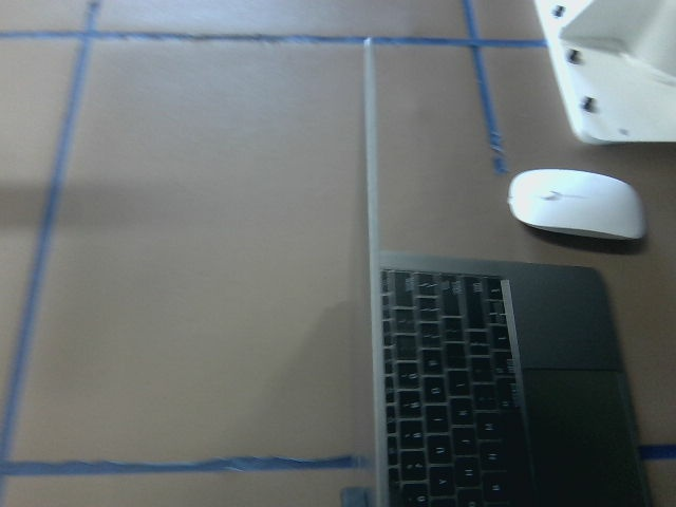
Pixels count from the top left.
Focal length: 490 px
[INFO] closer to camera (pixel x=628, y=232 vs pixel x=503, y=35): Pixel x=628, y=232
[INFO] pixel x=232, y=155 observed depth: 0.446 m
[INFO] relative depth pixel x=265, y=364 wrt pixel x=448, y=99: -0.104 m
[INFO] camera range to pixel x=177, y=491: 0.340 m
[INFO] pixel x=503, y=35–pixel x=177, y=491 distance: 0.518 m
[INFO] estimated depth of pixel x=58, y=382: 0.363 m
